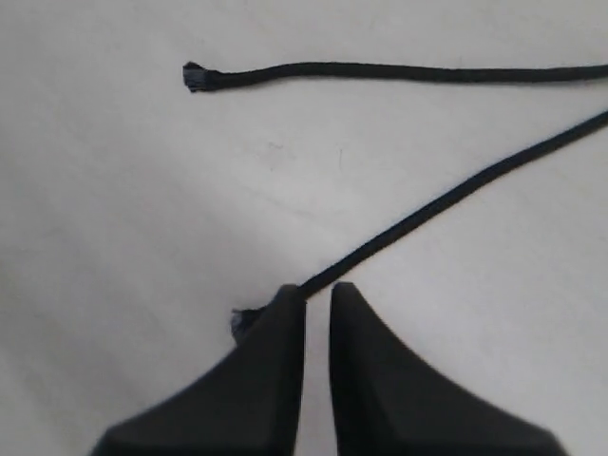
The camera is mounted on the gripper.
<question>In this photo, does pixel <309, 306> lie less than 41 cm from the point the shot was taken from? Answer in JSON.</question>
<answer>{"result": true}</answer>
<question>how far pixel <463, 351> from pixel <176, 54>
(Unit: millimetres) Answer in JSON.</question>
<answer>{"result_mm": 211}</answer>
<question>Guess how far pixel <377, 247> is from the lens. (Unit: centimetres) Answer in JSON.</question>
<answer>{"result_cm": 22}</answer>
